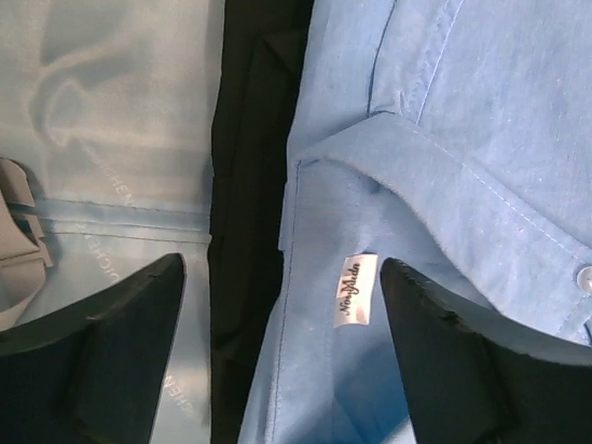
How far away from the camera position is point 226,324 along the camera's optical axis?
0.652 ft

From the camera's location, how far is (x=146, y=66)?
0.709 feet

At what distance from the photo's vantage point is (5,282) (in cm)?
20.8

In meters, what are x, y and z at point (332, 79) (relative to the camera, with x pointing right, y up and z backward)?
(0.015, 0.060, -0.174)

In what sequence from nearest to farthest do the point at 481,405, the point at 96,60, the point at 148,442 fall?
1. the point at 481,405
2. the point at 148,442
3. the point at 96,60

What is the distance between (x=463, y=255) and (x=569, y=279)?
0.163 feet

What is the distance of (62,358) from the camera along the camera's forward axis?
0.068 metres

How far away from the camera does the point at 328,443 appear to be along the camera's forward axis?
0.573 ft

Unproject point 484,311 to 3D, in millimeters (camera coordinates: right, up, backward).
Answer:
(44, -21, -98)

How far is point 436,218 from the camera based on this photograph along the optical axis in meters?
0.150

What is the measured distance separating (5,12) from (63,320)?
19.5 cm

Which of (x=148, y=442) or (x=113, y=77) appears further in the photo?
(x=113, y=77)

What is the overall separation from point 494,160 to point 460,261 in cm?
5.0

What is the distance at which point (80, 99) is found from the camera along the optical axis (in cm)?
20.9

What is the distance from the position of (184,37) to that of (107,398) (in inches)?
7.53

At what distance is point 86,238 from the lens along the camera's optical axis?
219mm

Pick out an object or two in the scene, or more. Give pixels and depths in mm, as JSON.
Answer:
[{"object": "black folded garment", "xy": [255, 168], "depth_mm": 191}, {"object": "light blue button-up cotton shirt", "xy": [459, 113], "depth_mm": 175}]

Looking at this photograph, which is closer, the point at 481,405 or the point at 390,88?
the point at 481,405
